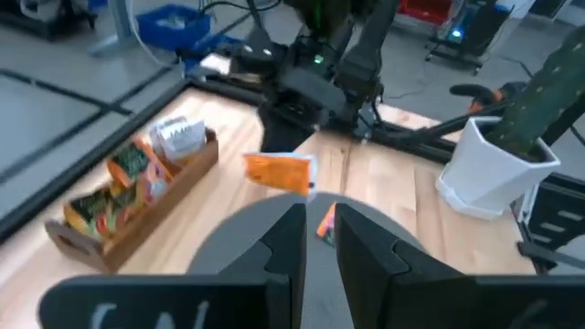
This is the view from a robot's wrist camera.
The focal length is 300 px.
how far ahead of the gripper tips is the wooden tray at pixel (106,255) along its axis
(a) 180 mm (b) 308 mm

a

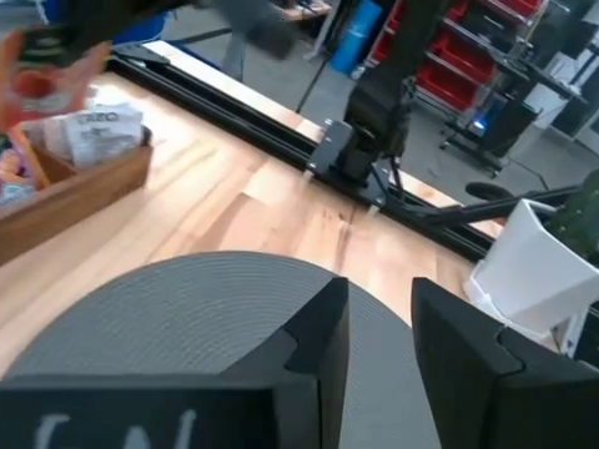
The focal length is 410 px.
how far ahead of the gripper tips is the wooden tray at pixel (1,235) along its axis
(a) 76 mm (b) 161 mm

b

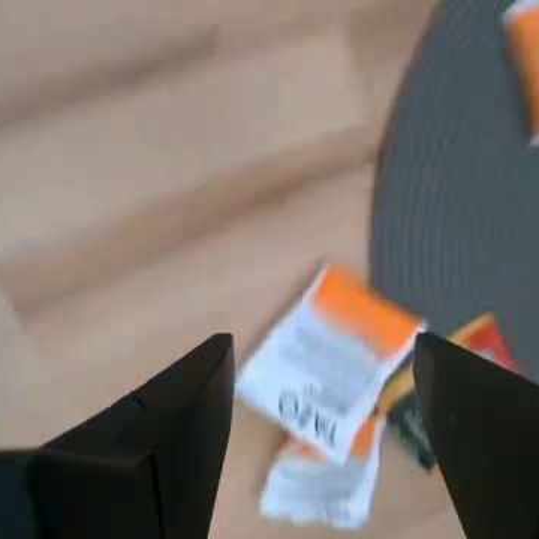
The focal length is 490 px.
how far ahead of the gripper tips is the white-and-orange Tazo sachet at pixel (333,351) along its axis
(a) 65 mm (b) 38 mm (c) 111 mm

c

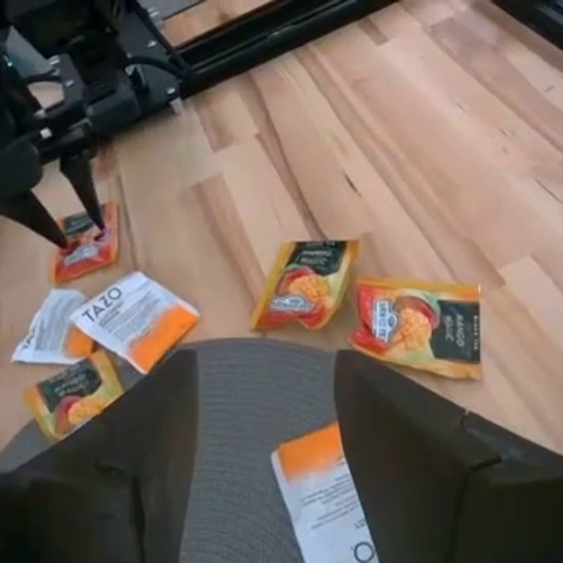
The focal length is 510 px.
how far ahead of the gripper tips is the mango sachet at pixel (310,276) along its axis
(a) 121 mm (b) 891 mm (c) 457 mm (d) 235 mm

d

